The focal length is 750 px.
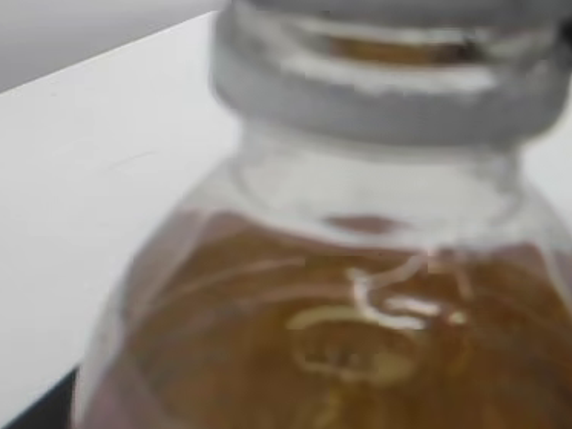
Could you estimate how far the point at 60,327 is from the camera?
0.929ft

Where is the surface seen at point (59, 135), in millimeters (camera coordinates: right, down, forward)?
(-125, -44, 423)

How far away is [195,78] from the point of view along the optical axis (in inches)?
20.30

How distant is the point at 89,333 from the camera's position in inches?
11.06

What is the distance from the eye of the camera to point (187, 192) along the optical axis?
15.36 inches

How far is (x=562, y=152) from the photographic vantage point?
41.6cm

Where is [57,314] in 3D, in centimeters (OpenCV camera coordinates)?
(-8.4, 3.7, 28.9)

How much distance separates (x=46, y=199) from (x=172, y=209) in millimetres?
58

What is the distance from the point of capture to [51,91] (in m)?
0.480

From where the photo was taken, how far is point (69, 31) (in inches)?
23.80

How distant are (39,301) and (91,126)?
165 mm

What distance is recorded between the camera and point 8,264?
1.027ft

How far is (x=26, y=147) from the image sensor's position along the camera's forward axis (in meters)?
0.403

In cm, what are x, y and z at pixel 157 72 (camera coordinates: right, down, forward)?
(-8.9, -9.8, 52.3)
